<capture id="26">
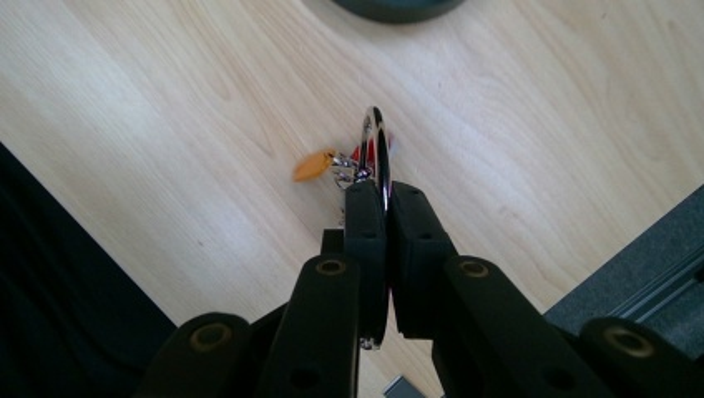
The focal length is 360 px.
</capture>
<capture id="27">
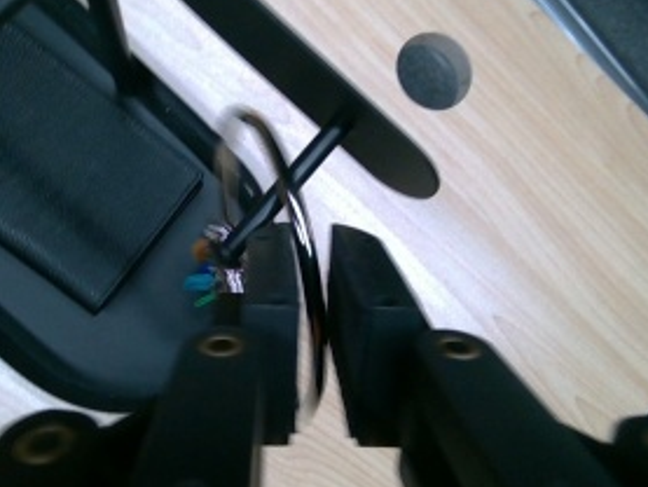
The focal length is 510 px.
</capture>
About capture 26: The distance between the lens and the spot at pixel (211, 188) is 254 mm.
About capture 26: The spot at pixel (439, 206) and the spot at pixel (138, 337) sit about 267 mm from each other.
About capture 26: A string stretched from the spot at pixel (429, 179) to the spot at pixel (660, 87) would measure 193 mm.
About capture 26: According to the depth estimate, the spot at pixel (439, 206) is 270 mm from the camera.
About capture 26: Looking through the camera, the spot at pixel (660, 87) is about 274 mm away.
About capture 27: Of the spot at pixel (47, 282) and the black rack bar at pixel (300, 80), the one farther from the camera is the spot at pixel (47, 282).
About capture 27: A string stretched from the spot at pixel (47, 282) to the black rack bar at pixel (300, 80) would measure 215 mm.
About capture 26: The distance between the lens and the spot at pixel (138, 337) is 297 mm.
